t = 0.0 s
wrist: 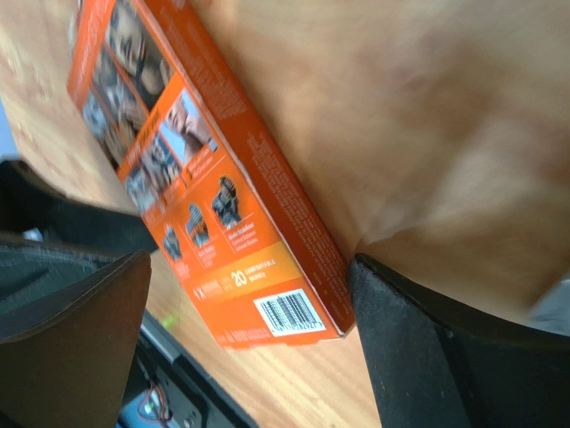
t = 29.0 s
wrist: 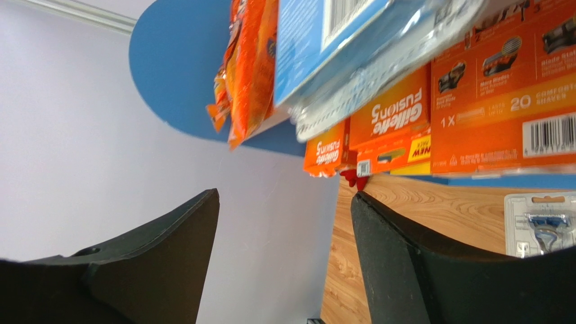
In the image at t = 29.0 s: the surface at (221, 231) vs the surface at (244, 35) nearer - the surface at (244, 35)
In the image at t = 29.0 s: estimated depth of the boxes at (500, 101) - 16.5 cm
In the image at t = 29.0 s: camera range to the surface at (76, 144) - 67.6 cm
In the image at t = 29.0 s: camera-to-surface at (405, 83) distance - 24.2 cm
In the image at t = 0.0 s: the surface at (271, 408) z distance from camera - 25.9 cm
